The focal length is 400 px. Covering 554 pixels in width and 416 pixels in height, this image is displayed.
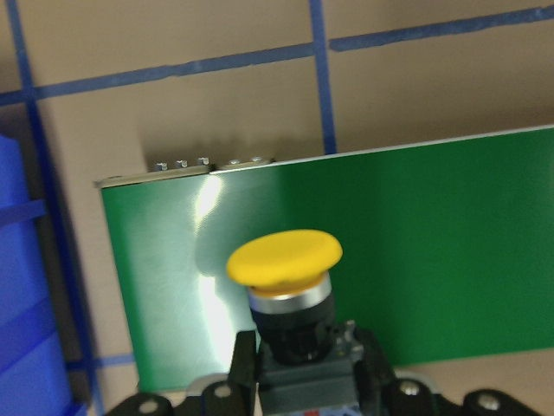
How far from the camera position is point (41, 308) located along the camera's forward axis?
34.4cm

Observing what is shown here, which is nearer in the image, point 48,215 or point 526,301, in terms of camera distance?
point 526,301

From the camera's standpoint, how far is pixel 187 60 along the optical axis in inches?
12.63

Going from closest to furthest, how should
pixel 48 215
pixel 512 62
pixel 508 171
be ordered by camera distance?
pixel 508 171
pixel 512 62
pixel 48 215

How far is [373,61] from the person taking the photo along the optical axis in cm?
31.5

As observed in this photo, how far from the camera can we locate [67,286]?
0.359m

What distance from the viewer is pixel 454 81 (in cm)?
31.5

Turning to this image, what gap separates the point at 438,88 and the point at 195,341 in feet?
0.876

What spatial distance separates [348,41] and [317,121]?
0.216 ft

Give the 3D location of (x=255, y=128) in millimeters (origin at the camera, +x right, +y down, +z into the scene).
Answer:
(-19, -66, 328)

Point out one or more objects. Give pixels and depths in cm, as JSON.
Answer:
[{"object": "yellow button", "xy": [284, 261], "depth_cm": 13.8}]

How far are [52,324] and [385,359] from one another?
1.091ft

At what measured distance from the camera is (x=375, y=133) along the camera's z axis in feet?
1.065

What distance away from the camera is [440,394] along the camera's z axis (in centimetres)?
10.9

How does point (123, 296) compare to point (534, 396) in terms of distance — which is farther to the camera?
point (534, 396)

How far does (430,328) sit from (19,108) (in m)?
0.365

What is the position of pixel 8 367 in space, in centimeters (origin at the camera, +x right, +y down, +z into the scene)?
(-20.3, 11.8, 29.9)

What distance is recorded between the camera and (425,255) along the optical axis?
0.889 feet
